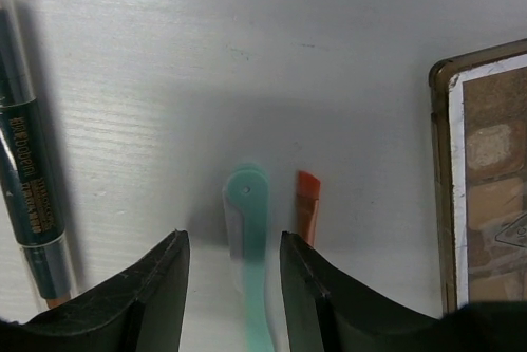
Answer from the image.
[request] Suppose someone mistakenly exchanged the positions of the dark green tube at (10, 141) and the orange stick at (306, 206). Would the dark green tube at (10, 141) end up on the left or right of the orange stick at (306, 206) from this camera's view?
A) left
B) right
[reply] B)
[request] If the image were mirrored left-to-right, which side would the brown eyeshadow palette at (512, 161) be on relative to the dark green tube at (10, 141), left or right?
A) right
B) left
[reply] B)
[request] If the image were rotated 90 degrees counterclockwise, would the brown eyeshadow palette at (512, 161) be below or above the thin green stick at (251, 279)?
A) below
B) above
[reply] B)
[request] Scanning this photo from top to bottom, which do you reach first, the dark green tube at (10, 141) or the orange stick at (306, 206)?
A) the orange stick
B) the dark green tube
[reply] B)
